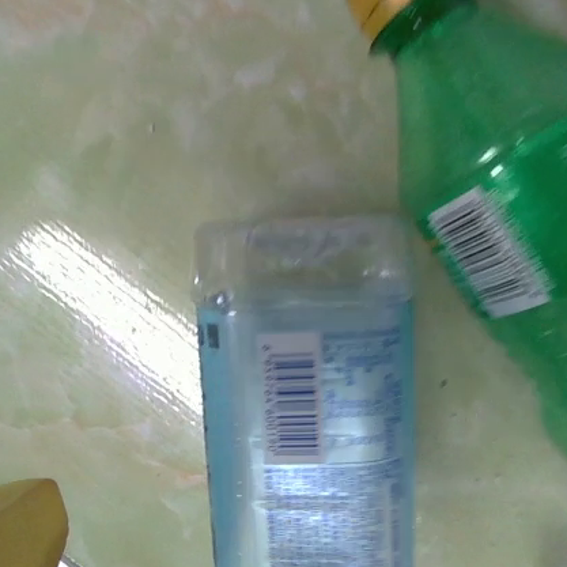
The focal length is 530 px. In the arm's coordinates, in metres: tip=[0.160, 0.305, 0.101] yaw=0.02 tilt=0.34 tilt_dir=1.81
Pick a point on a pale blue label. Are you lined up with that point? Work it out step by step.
Pale blue label: pixel (310, 420)
Spot straight below the gripper: (336, 430)
Gap right in the image ≈ -0.006 m
Gap up in the image ≈ 0.002 m
Image right, in the arm's axes = (cos(yaw), sin(yaw)) = (cos(0.02), sin(0.02)) = (1.000, 0.020)
Image up, in the arm's axes = (-sin(yaw), cos(yaw)) = (-0.020, 1.000)
Move = gap right × image right + gap up × image up = -0.006 × (1.000, 0.020) + 0.002 × (-0.020, 1.000) = (-0.006, 0.002) m
Target = tip + move = (0.160, 0.305) + (-0.006, 0.002) = (0.154, 0.307) m
Distance to move = √((-0.006)² + 0.002²) = 0.006 m
Lined up (within 0.02 m)? 0.006 < 0.02, so yes
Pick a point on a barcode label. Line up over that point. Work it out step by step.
Barcode label: pixel (505, 278)
Spot straight below the gripper: (336, 430)
Gap right in the image ≈ 0.041 m
Gap up in the image ≈ 0.035 m
Image right, in the arm's axes = (cos(yaw), sin(yaw)) = (cos(0.02), sin(0.02)) = (1.000, 0.020)
Image up, in the arm's axes = (-sin(yaw), cos(yaw)) = (-0.020, 1.000)
Move = gap right × image right + gap up × image up = 0.041 × (1.000, 0.020) + 0.035 × (-0.020, 1.000) = (0.040, 0.036) m
Target = tip + move = (0.160, 0.305) + (0.040, 0.036) = (0.200, 0.341) m
Distance to move = √(0.040² + 0.036²) = 0.054 m
Lined up before moving (within 0.02 m)? 0.054 ≥ 0.02, so no
